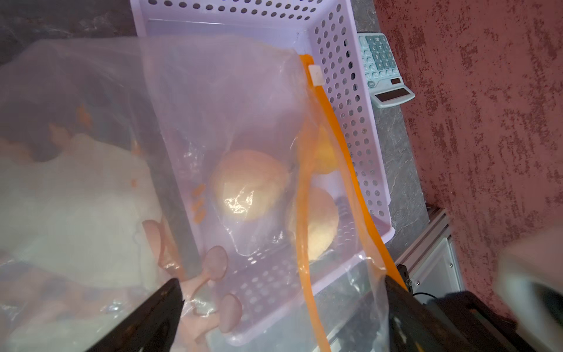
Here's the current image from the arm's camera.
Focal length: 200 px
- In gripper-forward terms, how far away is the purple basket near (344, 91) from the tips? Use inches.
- Close to 10.4 inches.
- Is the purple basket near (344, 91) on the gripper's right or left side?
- The answer is right.
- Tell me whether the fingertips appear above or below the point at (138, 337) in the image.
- In the image, the fingertips are above the point at (138, 337).
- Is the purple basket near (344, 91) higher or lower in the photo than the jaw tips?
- In the photo, the purple basket near (344, 91) appears higher than the jaw tips.
